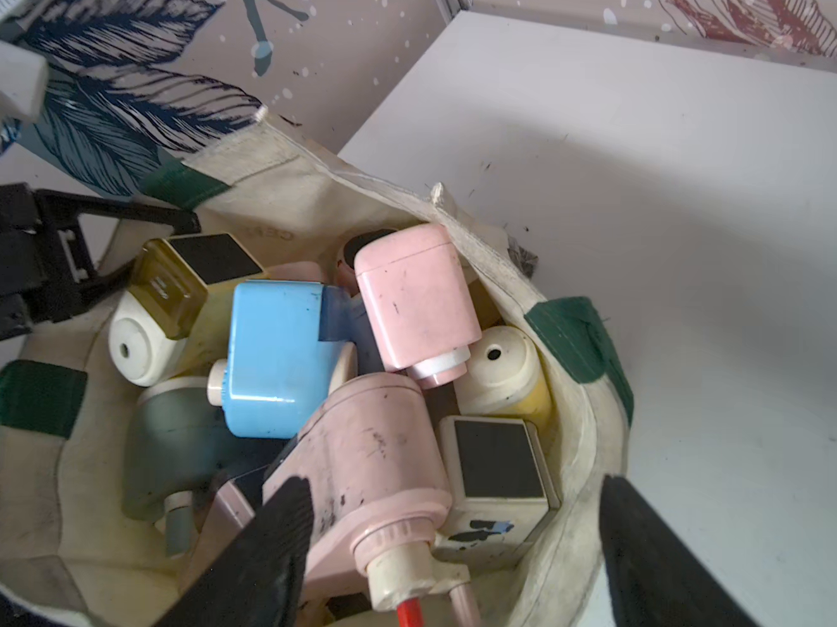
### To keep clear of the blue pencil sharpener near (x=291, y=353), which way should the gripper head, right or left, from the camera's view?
Right

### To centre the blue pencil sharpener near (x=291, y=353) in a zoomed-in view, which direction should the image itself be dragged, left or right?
Right

